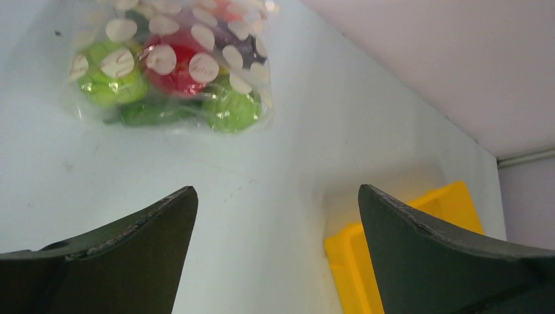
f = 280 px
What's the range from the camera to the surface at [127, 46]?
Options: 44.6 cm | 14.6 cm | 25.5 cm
25.5 cm
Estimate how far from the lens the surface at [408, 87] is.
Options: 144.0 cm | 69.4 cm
69.4 cm
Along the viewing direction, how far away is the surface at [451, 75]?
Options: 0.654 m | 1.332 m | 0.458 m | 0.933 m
0.654 m
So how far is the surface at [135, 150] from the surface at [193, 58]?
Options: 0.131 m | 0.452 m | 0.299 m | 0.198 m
0.131 m
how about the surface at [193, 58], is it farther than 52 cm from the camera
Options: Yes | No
No
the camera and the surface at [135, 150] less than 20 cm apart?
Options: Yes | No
No
